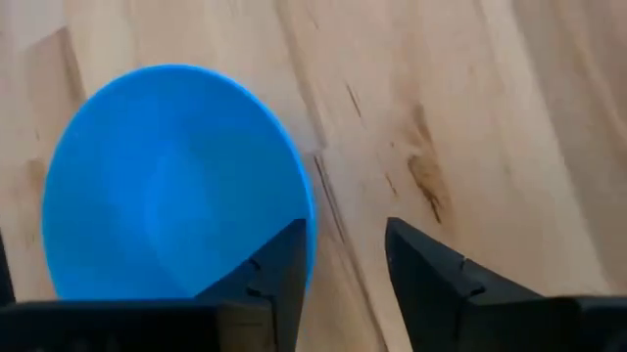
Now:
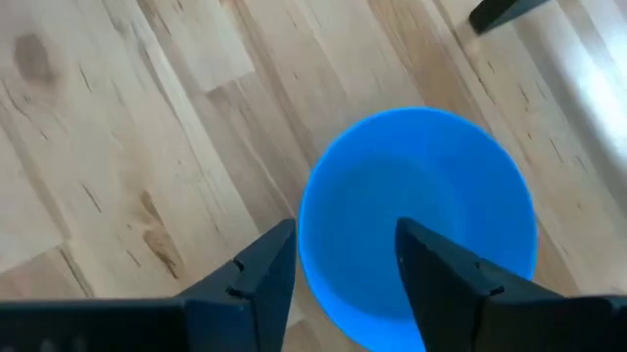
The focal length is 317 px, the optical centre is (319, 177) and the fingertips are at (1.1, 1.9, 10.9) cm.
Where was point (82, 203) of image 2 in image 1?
[343, 112]
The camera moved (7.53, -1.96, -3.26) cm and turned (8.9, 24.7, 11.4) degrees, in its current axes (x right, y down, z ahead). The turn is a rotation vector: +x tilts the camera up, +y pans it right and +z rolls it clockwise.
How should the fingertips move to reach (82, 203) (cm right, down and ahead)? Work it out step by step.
Same point in image 1: (343, 112)
Lens distortion: small
Corrected for the turn = (343, 112) rotated by (-8.9, -24.7, -11.4) degrees = (193, 170)
Disparity in x = 193 - 82 = 111 px
Pixels from centre = 193 - 319 = -126 px
Depth = (focal length * move right - pixels from centre * move ahead) / disparity = (317 * 7.53 - (-126) * (-3.26)) / 111 = (2387.01 - 410.76) / 111 = 1976.25 / 111 = 17.8 cm
Right of the camera ~ -13.5 cm
Down from the camera ~ 1.5 cm
From the fingertips = (right, down, depth) - fingertips = (-13.5, 1.5, 17.8) - (1.1, 1.9, 10.9) = (-14.6, -0.4, 6.9) cm
Is that point where the fingertips would close? no
